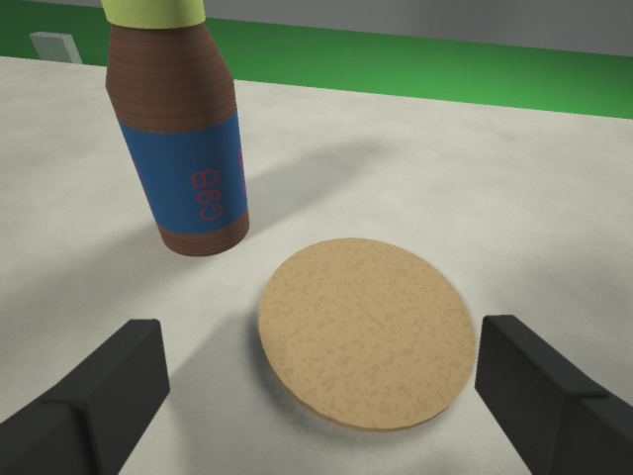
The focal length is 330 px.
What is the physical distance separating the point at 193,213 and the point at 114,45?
6.2 cm

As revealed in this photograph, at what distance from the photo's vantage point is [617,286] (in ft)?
0.514

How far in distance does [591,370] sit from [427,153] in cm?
16.4

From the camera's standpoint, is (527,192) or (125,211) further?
(527,192)

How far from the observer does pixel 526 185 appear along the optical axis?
0.714 ft

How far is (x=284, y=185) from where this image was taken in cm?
20.2

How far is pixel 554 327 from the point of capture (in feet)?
0.453

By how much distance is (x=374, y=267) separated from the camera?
0.496ft

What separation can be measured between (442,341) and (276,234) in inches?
3.63

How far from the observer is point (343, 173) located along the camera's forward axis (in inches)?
8.47

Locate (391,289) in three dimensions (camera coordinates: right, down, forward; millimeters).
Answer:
(33, 23, 142)

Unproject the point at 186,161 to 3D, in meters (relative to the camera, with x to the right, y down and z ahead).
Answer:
(-0.048, -0.028, 0.121)

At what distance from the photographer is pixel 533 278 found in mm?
157

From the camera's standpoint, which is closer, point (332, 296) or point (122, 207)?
point (332, 296)

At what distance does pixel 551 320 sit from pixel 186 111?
6.59 inches

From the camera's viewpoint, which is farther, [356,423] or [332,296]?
[332,296]

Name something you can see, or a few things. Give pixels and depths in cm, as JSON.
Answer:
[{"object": "coaster", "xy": [366, 334], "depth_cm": 12.6}, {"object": "bottle", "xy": [178, 122], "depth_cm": 11.0}]

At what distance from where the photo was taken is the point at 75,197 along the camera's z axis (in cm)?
18.2
